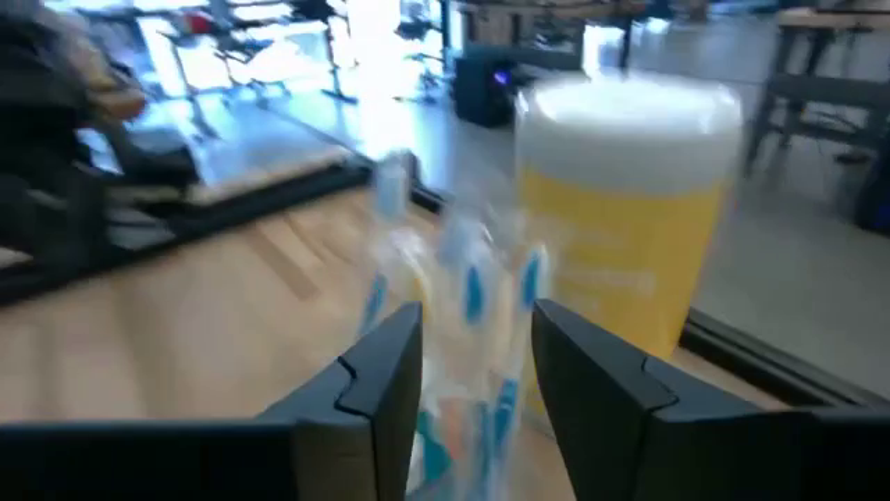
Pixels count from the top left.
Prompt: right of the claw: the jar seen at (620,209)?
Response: yes

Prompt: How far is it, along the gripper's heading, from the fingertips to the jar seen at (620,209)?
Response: That'd be 97 millimeters.

